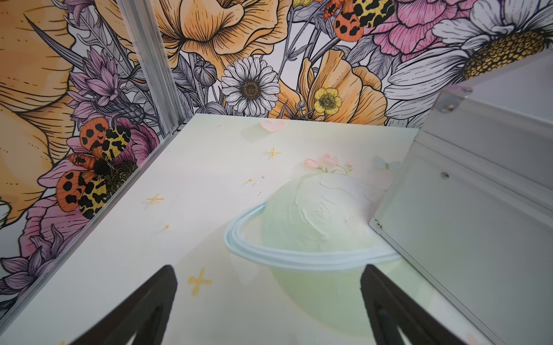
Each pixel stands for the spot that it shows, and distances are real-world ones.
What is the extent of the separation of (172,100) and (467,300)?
513 millimetres

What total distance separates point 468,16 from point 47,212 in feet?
2.140

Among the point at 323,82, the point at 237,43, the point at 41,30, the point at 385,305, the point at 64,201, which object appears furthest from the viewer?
the point at 323,82

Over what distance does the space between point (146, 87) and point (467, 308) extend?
0.518m

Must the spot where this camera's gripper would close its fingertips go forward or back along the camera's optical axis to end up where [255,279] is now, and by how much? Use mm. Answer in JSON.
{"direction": "forward", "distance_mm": 105}

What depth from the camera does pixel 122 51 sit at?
0.318 metres

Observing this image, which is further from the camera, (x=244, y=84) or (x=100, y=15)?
(x=244, y=84)

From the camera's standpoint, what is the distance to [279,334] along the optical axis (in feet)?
0.551

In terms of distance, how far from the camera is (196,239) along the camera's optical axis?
233mm

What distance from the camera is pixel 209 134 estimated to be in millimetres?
411

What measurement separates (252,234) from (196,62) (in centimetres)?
35.1

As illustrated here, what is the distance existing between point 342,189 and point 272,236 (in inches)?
5.07

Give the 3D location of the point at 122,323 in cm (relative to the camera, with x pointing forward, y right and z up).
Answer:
(6.3, -4.8, -4.8)

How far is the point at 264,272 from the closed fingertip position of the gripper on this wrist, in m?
0.123

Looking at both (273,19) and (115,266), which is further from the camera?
(273,19)

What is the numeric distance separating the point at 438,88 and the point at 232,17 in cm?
40.5

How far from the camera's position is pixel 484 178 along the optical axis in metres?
0.130

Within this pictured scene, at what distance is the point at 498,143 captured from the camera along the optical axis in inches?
4.75

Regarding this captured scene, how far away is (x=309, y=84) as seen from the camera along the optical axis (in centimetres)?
40.4

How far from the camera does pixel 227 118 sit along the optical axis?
463mm

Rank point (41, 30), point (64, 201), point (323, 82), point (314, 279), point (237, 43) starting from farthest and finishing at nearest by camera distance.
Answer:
point (323, 82) > point (237, 43) > point (64, 201) > point (41, 30) > point (314, 279)

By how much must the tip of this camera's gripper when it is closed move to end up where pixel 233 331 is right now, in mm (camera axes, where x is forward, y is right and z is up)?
(74, -32, -85)

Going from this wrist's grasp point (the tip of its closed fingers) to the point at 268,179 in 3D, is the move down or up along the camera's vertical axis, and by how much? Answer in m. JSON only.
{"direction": "up", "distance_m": 0.032}

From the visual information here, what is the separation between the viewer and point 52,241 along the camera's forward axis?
24.5 cm

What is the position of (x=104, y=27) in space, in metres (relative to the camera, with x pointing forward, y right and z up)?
(0.289, -0.248, 0.196)

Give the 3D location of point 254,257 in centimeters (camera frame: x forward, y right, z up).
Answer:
(21.7, -1.8, -9.5)

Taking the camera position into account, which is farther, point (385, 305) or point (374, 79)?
point (374, 79)
